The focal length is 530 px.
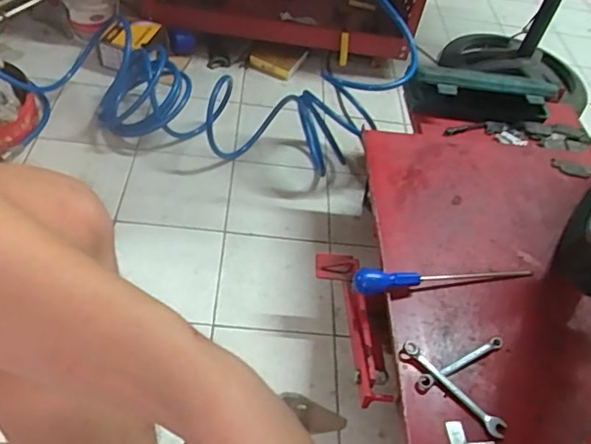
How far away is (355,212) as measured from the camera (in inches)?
40.83

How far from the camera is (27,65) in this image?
4.030ft

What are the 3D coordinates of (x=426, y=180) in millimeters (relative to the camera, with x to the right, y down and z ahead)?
(213, -68, 862)

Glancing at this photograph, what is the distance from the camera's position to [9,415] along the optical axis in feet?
1.270

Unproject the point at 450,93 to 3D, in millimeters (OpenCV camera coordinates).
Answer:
(277, -229, 945)

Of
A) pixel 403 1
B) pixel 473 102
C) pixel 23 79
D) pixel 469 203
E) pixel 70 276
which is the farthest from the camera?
pixel 403 1

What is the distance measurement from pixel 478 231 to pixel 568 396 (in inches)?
10.17

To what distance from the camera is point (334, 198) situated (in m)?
1.054

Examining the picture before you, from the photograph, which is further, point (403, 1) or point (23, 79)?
point (403, 1)

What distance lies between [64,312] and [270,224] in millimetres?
784

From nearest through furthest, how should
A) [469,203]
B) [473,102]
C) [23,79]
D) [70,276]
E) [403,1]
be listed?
[70,276] → [469,203] → [473,102] → [23,79] → [403,1]

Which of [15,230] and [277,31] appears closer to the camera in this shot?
[15,230]

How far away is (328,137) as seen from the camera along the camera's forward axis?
43.42 inches

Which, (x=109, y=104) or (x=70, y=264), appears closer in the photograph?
(x=70, y=264)

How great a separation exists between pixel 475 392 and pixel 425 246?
21.2 centimetres

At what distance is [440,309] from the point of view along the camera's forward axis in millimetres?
706

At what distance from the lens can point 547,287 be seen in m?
0.742

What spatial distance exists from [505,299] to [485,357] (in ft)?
0.333

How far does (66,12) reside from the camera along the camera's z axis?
1242 mm

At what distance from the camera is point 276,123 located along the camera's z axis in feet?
3.850

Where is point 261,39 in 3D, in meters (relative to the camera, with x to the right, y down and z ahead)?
(-0.082, -0.440, 1.278)

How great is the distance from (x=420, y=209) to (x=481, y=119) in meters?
0.274

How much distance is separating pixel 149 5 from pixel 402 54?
0.617 metres
